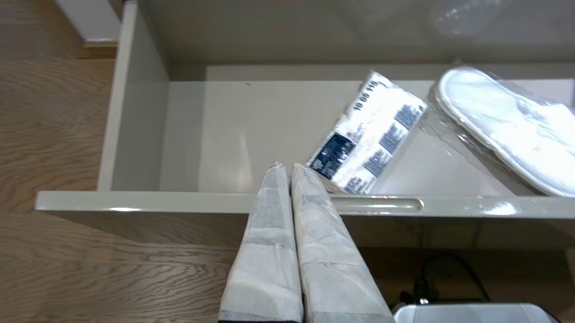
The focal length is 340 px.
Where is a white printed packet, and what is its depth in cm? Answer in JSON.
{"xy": [367, 138], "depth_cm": 48.2}
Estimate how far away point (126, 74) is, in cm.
39.1
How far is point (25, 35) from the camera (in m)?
1.093
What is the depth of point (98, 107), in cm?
100.2
